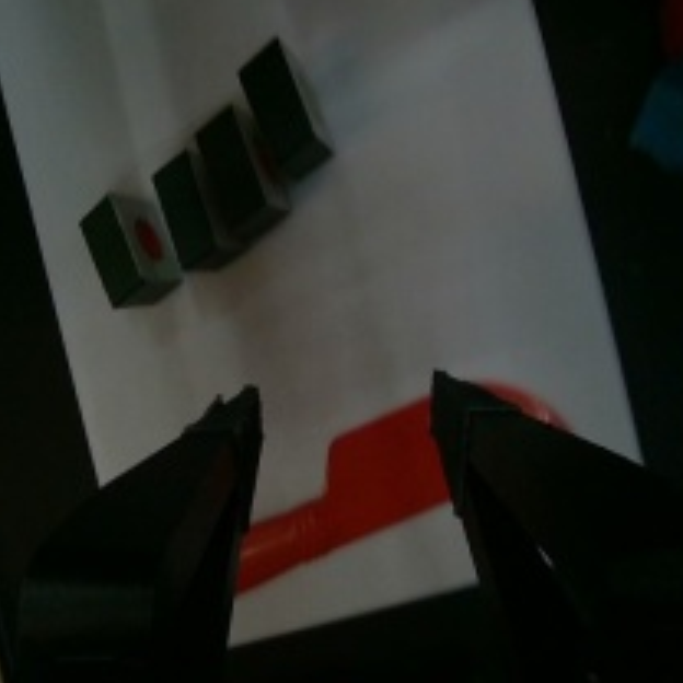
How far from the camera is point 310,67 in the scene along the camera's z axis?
24.9 cm

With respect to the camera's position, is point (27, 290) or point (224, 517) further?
point (27, 290)

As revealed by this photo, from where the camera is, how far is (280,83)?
0.228m

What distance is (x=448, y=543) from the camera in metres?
0.248

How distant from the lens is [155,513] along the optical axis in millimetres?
82

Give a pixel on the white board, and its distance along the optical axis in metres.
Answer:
(448, 152), 0.241 metres

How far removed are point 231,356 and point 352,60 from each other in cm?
12.5

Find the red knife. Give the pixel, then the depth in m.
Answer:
[389,481], 0.252 m

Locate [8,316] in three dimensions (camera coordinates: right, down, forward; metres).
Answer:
(-0.192, -0.011, 0.284)

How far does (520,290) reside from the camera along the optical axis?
0.238 m

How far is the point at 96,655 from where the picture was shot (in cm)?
6.8

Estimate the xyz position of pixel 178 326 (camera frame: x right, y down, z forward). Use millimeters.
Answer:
(-86, -6, 267)

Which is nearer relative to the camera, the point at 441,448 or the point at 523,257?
the point at 441,448

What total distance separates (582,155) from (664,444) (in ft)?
0.335

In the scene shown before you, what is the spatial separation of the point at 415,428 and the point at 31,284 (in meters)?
0.220

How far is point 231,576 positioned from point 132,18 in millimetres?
242

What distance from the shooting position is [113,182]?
270mm

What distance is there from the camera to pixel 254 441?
0.138m

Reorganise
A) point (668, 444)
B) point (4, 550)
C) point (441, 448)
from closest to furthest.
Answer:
point (441, 448) < point (668, 444) < point (4, 550)
